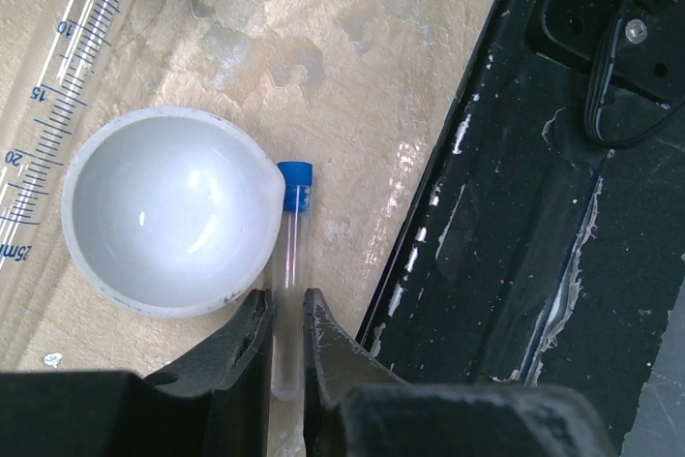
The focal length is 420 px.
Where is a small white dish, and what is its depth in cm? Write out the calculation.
Location: (175, 188)
Edges: (66, 176), (273, 246)
Size in the image = √((273 - 66)² + (246 - 176)²) = 219 px
Real size ≈ 6.5 cm
Depth = focal length · real size / size in the image = 420 · 6.5 / 219 = 12.5 cm
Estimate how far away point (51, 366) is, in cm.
14.2
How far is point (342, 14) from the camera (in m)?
0.160
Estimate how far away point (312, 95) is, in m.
0.157
